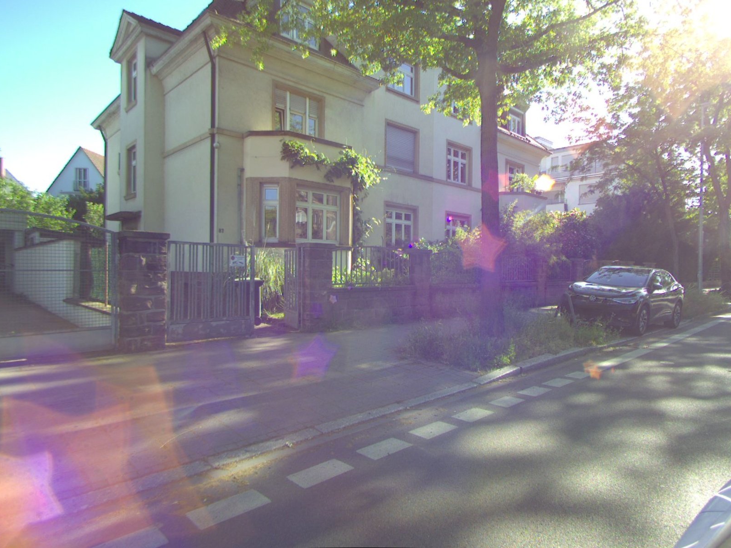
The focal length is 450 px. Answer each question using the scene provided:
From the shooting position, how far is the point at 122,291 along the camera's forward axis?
7.05m

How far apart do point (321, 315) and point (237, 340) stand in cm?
207

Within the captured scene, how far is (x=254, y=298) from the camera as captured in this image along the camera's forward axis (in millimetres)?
10561

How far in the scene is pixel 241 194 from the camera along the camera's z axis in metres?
13.7

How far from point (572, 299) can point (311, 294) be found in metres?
5.58

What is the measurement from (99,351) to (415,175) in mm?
14615

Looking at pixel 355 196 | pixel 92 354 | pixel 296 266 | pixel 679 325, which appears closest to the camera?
pixel 92 354

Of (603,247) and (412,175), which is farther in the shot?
(603,247)

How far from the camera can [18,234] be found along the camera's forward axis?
17.9 m

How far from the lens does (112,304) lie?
6.86 meters

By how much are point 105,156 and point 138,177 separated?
769 cm

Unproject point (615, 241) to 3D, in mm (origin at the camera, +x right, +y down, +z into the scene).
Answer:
(14620, -1838, 26535)

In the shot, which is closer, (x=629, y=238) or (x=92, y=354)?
(x=92, y=354)

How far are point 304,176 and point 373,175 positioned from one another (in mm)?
4289

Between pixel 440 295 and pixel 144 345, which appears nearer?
pixel 144 345

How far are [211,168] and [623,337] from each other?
11.5 m

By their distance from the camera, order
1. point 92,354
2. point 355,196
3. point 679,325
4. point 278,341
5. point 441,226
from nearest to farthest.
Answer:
point 92,354
point 278,341
point 679,325
point 355,196
point 441,226

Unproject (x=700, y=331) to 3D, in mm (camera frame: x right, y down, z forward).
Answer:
(8365, 1371, 11330)

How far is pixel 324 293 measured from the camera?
9529mm

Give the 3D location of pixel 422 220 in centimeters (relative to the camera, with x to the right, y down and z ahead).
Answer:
(246, -222, 1947)

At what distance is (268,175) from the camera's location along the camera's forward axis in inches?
527

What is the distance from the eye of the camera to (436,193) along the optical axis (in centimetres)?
2010

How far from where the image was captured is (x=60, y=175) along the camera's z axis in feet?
174
